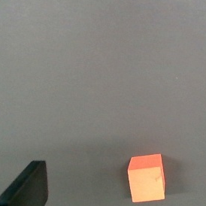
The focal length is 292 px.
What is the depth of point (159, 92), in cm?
56.6
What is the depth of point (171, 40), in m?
0.556
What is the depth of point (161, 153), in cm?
57.7
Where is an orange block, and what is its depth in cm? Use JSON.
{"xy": [146, 178], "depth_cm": 52.1}
